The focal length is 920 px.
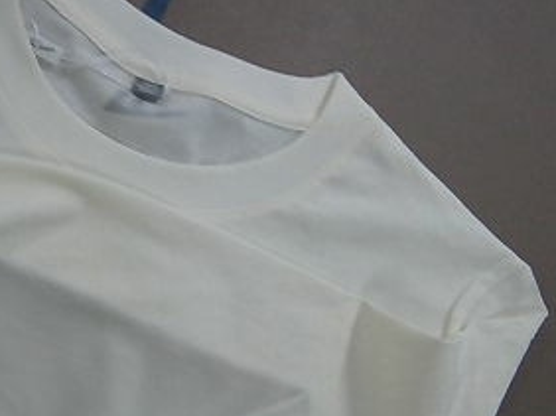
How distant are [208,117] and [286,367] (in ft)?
0.345

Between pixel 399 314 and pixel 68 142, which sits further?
pixel 399 314

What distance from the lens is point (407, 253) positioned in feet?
1.306

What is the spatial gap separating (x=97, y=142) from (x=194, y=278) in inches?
2.53

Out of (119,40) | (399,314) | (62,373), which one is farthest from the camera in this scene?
(399,314)

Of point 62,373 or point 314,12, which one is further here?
point 314,12

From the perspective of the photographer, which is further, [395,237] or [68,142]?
[395,237]

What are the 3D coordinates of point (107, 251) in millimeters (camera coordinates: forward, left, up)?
(341, 64, -16)

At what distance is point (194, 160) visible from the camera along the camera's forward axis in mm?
362

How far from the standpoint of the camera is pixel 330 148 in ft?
1.277

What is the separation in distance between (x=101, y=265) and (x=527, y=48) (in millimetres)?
231

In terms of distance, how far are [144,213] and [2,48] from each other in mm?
81

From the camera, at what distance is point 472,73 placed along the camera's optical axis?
1.401ft

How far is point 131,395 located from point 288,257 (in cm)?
8.5

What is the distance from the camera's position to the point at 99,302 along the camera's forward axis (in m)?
0.333

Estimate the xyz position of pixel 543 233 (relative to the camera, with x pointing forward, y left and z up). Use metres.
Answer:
(0.431, -0.121, -0.012)

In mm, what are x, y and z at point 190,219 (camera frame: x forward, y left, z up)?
(357, 34, -5)

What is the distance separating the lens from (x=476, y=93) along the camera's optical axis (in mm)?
426

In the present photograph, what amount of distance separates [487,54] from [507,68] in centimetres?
1.2

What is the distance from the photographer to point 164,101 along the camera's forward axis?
0.360 metres

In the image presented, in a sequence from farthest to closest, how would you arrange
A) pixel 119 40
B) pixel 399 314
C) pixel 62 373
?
pixel 399 314 > pixel 119 40 > pixel 62 373

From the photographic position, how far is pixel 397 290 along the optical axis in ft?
1.291

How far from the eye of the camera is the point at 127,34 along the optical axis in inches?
14.08
